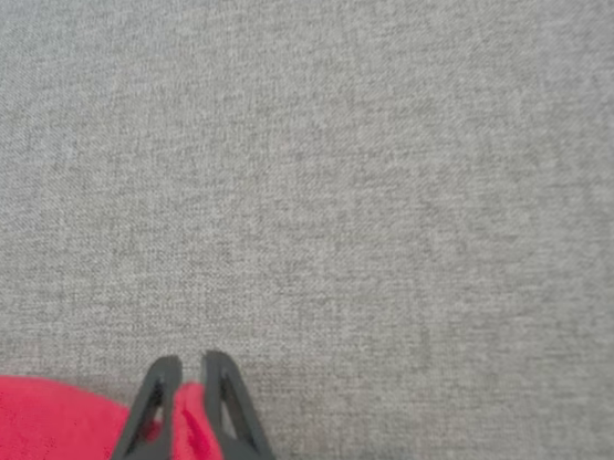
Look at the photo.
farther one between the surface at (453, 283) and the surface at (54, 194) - the surface at (54, 194)
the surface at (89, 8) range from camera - 17.4 centimetres
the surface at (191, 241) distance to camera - 13.0 centimetres
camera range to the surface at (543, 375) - 11.1 centimetres
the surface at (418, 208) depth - 12.9 centimetres
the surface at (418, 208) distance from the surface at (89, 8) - 12.2 centimetres
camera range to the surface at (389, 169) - 13.4 centimetres
